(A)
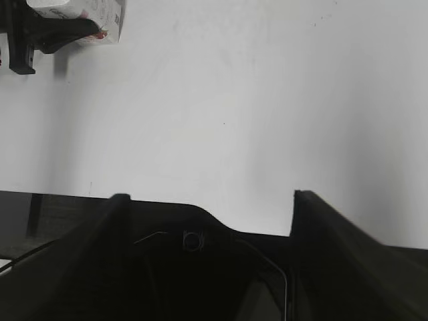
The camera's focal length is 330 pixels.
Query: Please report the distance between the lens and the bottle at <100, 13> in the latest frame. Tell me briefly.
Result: It's roughly 35.6 centimeters from the lens.
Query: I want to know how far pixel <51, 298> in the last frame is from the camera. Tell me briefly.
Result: Its depth is about 6.4 centimeters.
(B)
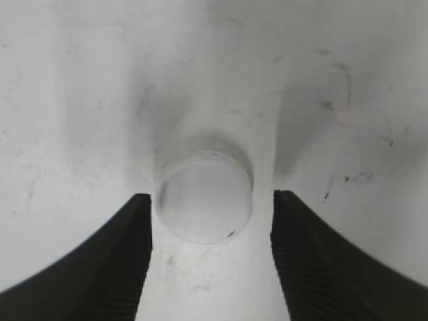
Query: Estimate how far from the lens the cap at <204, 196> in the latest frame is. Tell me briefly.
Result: Somewhere near 12.8 centimeters.
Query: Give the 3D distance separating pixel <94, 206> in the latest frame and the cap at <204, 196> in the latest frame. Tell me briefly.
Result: About 5.0 centimeters.
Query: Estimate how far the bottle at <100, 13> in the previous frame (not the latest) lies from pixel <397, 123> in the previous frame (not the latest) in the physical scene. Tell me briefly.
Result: It comes to 32.5 centimeters.
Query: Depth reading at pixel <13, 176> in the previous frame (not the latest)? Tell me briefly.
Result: It's about 42.9 centimeters away.
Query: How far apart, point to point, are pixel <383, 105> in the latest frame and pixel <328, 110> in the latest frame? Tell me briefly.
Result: The distance is about 2.0 centimeters.
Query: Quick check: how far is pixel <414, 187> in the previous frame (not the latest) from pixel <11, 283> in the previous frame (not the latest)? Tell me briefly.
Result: Roughly 33.1 centimeters in a straight line.
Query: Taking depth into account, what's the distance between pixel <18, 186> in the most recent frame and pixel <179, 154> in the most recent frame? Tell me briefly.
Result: Estimated: 7.1 centimeters.
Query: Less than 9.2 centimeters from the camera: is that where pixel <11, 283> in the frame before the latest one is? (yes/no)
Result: yes
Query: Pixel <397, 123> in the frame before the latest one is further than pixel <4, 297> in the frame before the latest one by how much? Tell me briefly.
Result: Around 25.6 centimeters, I think.
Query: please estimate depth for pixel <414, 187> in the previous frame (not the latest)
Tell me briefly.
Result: Approximately 30.8 centimeters.
